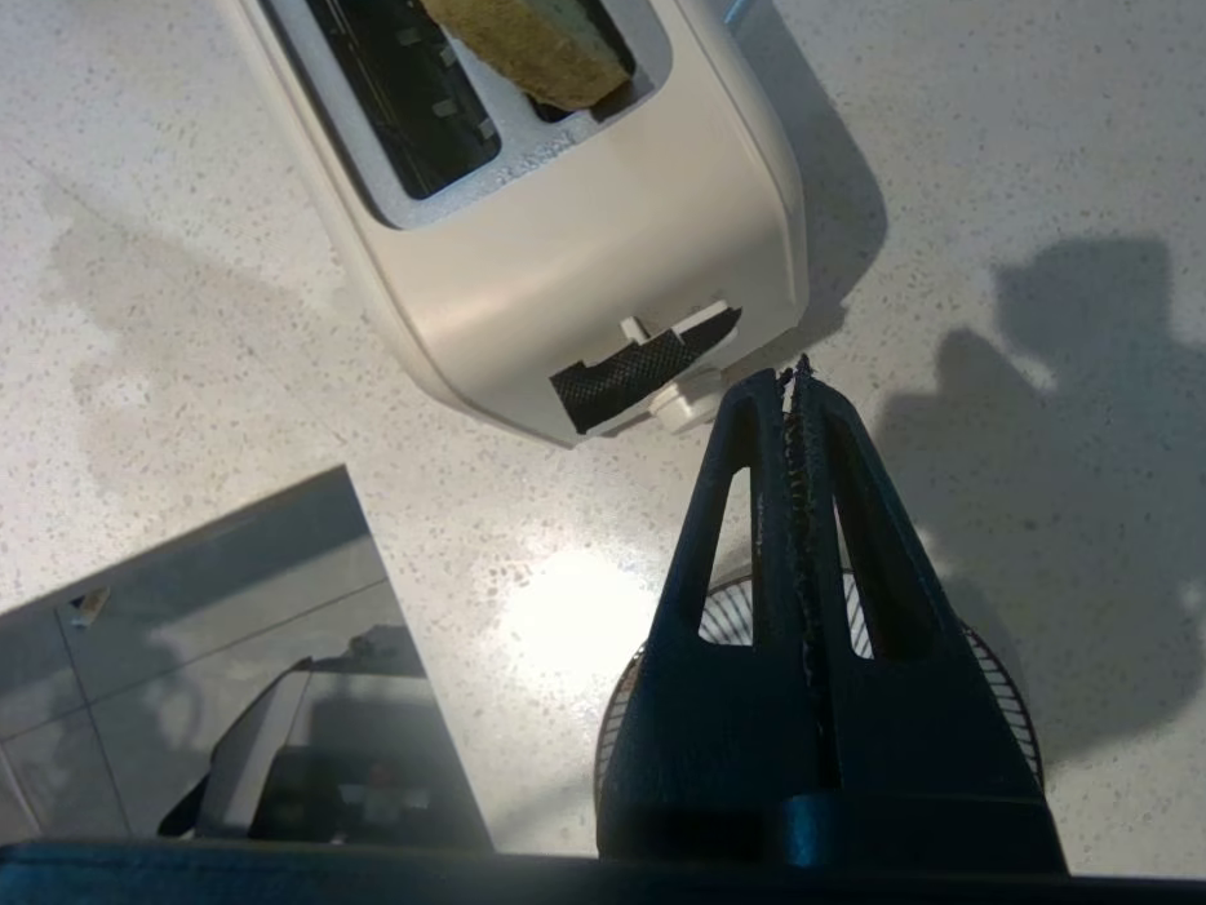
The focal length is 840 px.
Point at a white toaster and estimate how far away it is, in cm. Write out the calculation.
Pixel: (571, 244)
Opposite edges: (341, 254), (743, 60)
Size in the image = √((743 − 341)² + (254 − 60)²) = 446 px
Real size ≈ 12.0 cm
Distance = focal length × real size / size in the image = 840 × 12.0 / 446 = 22.6 cm
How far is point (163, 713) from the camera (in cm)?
130.5
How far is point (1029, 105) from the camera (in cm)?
37.4
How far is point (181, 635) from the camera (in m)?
1.32
